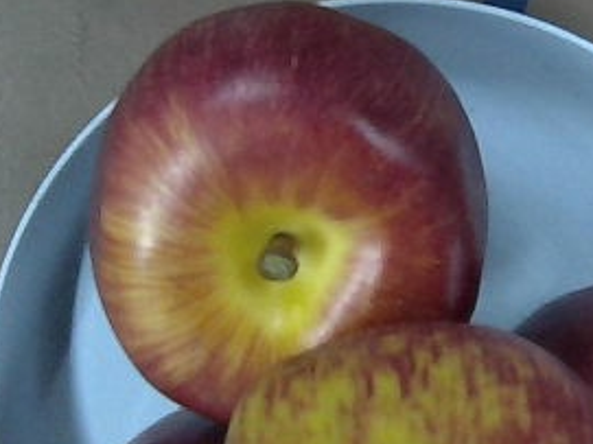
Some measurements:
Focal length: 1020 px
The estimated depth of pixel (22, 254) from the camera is 225 mm.
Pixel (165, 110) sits 168 mm from the camera.
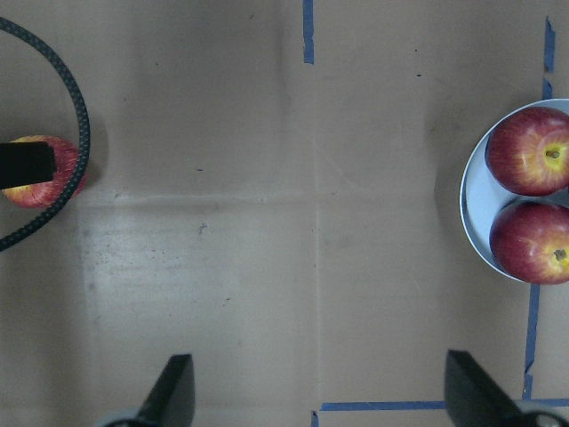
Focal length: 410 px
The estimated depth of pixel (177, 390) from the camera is 126 mm.
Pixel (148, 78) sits 408 mm from the camera.
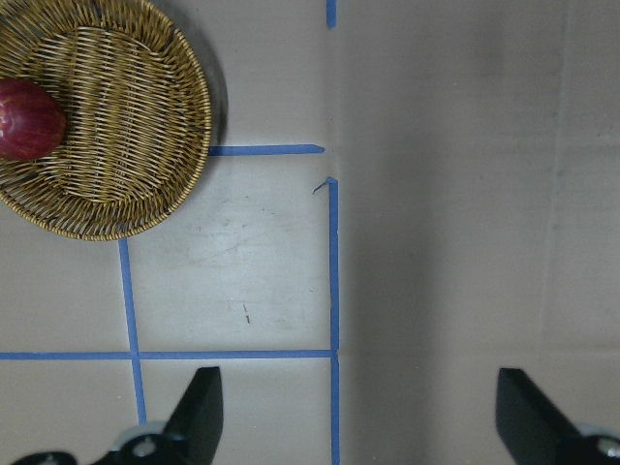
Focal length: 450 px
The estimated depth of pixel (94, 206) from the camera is 489 mm.
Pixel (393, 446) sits 563 mm from the camera.
